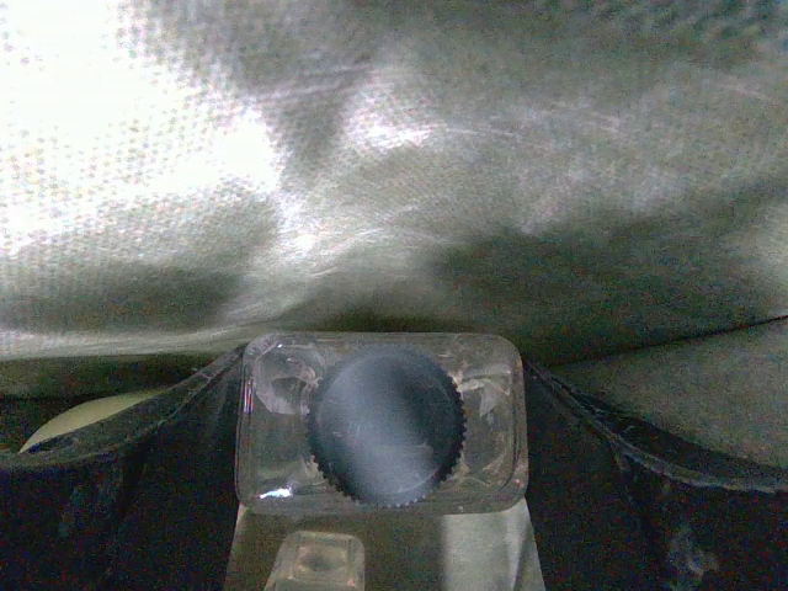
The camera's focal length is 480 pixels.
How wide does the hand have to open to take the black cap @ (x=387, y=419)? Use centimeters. 3.2 cm
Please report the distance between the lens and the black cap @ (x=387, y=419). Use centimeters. 9.6 cm
